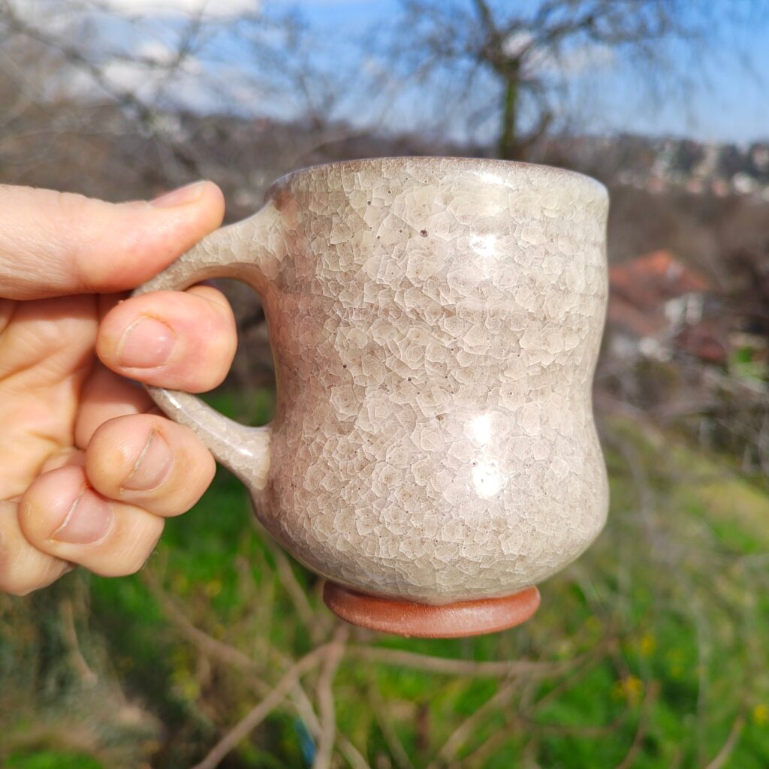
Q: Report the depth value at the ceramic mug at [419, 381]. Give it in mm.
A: 232 millimetres
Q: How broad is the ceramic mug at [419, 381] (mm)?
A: 98 millimetres
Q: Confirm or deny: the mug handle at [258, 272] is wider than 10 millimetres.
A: yes
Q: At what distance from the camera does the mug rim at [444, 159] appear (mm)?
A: 226 millimetres
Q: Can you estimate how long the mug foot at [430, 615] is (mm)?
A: 49 millimetres
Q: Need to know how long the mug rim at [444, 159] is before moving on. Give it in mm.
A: 72 millimetres
